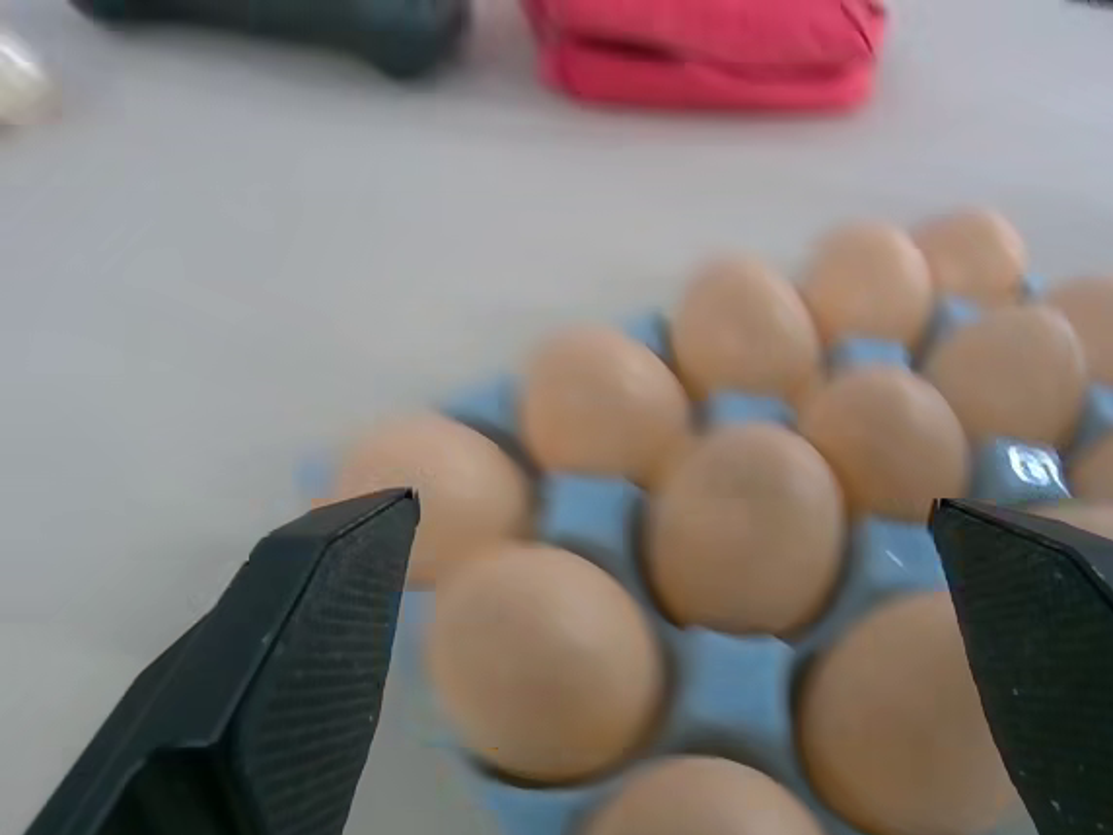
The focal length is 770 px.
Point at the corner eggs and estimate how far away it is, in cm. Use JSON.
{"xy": [539, 658], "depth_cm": 11.5}
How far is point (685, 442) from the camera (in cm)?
16.5
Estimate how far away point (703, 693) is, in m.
0.122
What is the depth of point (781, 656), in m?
0.130
